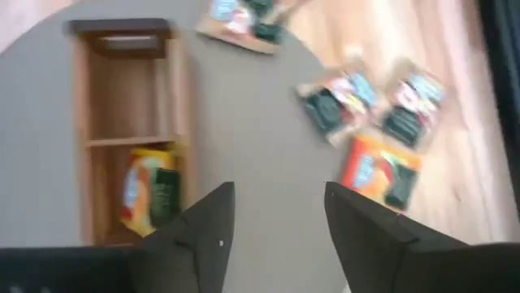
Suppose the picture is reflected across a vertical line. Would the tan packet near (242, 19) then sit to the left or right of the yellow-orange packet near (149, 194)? Left.
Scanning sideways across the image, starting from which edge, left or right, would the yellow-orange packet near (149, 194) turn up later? Right.
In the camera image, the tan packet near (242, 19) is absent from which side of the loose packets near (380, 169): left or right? Right.
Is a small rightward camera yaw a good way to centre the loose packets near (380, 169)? Yes.
